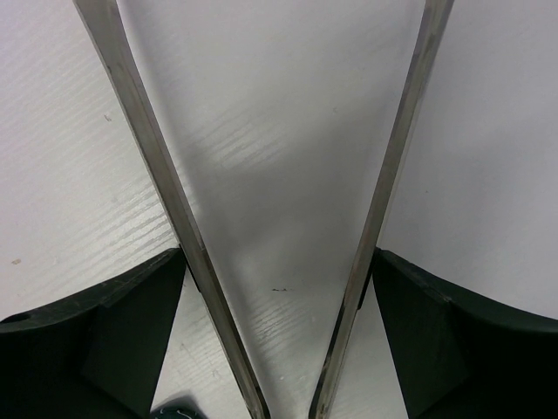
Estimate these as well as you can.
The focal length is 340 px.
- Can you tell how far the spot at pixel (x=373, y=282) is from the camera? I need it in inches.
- I'd say 6.0 inches.
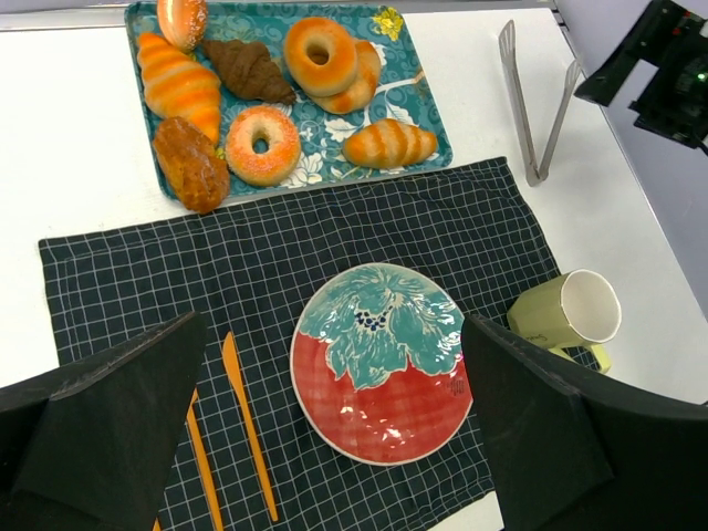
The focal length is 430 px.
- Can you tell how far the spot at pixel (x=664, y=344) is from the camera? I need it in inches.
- I'd say 24.7 inches.
